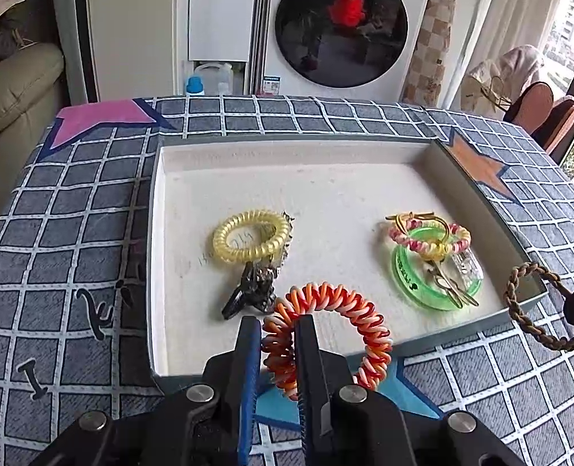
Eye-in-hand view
the spot at (439, 440) distance from lens: 6.4 centimeters.
the spot at (263, 145) distance from lens: 31.8 centimeters.
the spot at (441, 92) distance from lens: 139.5 centimeters.
the spot at (480, 290) distance from lens: 26.3 centimeters.
the spot at (378, 48) distance from lens: 117.0 centimeters.
the spot at (495, 249) distance from lens: 28.3 centimeters.
depth reading for the spot at (269, 154): 32.7 centimeters.
